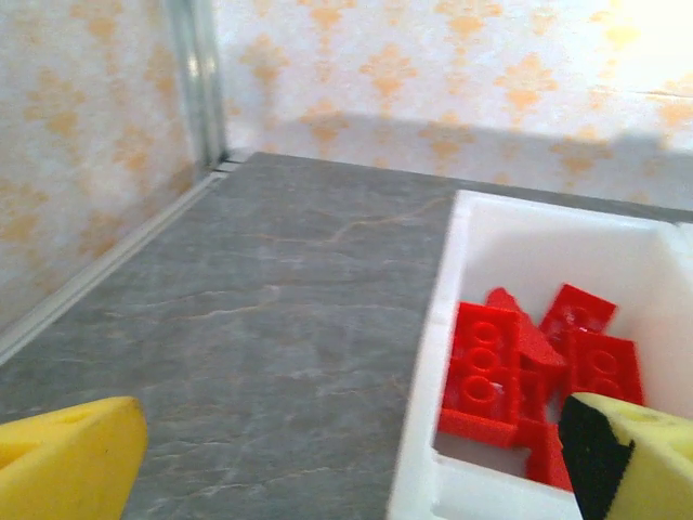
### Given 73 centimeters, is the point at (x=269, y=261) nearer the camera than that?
yes

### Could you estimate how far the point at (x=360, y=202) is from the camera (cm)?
41.9

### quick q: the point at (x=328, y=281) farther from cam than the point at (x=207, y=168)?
no

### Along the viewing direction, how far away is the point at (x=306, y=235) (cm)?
36.5

